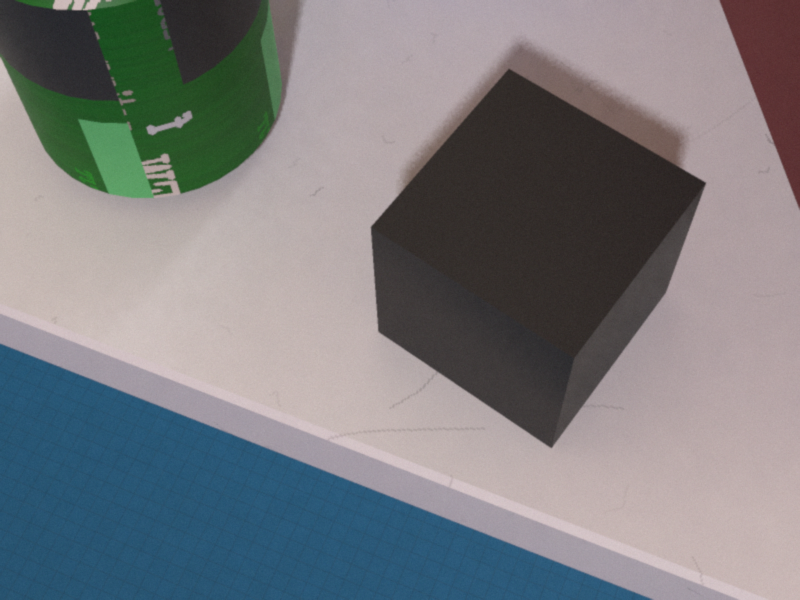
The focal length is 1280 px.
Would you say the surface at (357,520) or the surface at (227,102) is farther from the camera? Probably the surface at (357,520).
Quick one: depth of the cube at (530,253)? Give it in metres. The cube at (530,253) sits about 0.285m away.
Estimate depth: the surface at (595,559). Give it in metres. Depth: 0.323m.
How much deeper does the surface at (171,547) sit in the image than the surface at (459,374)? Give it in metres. The surface at (171,547) sits 0.961m further back.
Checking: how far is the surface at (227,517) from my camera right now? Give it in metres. The camera is 1.297m from the surface at (227,517).
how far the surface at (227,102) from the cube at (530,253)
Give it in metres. Roughly 0.095m.
